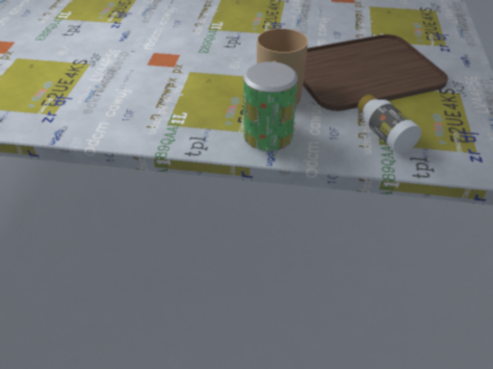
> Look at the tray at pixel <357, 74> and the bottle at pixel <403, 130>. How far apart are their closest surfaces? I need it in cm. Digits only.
2
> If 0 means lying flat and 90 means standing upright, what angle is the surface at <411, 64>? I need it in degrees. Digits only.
0
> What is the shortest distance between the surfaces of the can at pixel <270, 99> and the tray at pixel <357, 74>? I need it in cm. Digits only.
8
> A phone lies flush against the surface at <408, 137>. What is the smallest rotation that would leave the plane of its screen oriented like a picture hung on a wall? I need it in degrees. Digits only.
0
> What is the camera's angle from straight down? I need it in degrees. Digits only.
47
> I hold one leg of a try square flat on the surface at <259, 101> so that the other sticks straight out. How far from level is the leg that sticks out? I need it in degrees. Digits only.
0
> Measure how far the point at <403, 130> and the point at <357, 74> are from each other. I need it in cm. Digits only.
22
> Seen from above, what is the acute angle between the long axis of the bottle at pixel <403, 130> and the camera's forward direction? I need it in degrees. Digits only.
26
